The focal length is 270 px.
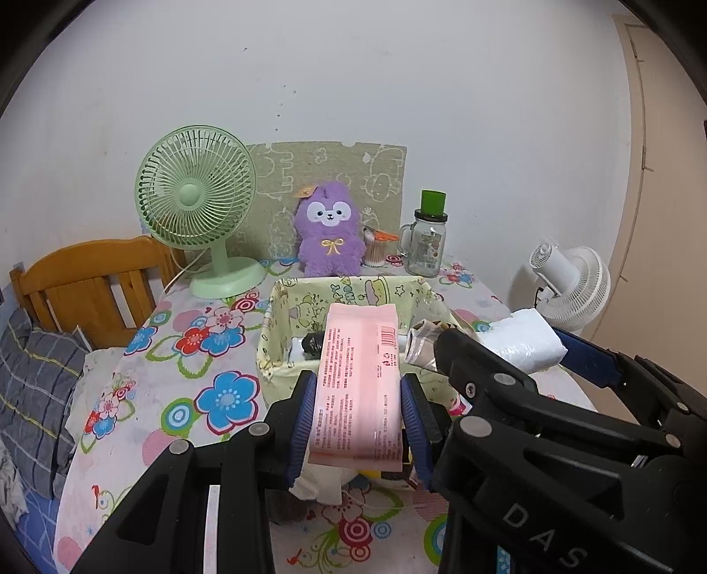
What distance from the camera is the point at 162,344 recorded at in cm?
35.5

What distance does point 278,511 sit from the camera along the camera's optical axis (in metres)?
0.166

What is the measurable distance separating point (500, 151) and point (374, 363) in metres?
0.762

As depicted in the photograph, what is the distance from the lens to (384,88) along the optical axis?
471 millimetres

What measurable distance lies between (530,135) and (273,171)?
0.735m

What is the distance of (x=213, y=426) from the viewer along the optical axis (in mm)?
251

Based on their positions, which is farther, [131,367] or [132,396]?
[131,367]

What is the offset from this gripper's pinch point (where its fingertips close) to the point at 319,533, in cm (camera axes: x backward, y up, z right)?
(-3.8, -15.3, -3.1)

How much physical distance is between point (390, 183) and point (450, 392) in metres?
0.519

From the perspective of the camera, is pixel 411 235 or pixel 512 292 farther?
pixel 512 292

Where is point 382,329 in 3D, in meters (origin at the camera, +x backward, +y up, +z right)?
(-0.137, -0.011, 0.013)

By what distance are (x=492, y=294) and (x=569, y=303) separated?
33.7 cm

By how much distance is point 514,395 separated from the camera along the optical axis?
2.53 inches

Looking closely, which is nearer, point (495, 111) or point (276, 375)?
point (276, 375)

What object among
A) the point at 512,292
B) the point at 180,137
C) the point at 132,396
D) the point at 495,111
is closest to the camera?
the point at 132,396

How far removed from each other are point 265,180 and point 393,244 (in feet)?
1.098

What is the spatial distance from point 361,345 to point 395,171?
58.3 centimetres

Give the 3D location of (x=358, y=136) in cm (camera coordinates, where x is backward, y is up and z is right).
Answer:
(-53.3, 39.4, 0.4)

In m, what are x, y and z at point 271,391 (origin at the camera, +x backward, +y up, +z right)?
(-0.215, -0.070, -0.071)

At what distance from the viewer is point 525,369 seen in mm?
116

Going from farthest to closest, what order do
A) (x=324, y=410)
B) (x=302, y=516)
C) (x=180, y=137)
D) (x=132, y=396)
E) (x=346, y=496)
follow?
(x=180, y=137) → (x=132, y=396) → (x=346, y=496) → (x=302, y=516) → (x=324, y=410)

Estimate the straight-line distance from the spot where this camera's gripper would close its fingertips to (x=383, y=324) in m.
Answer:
0.032

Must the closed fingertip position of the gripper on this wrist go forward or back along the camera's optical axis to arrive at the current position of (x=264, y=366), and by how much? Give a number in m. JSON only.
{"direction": "forward", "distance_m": 0.073}

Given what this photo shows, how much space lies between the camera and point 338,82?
0.450 meters

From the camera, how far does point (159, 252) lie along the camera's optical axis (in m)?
0.533

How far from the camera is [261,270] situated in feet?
1.849

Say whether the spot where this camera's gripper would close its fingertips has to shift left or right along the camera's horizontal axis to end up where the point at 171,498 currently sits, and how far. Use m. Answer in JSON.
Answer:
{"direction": "left", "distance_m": 0.043}
